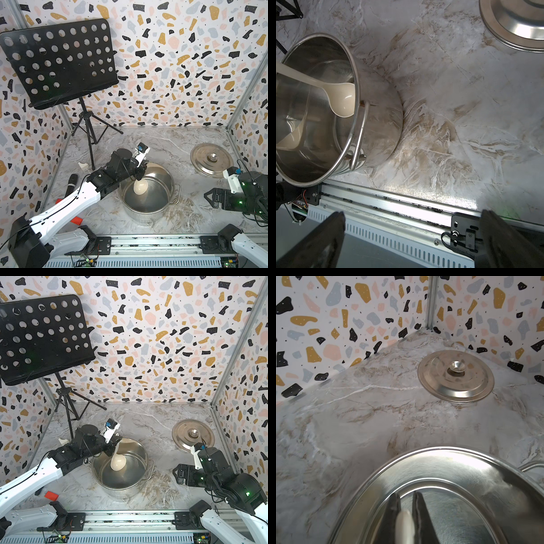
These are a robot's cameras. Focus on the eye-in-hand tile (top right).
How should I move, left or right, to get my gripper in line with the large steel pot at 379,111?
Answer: left
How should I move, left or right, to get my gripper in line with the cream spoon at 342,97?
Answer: left
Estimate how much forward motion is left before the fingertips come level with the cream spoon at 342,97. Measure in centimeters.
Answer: 28.9 centimeters
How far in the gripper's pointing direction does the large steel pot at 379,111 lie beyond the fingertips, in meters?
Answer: 0.196 meters
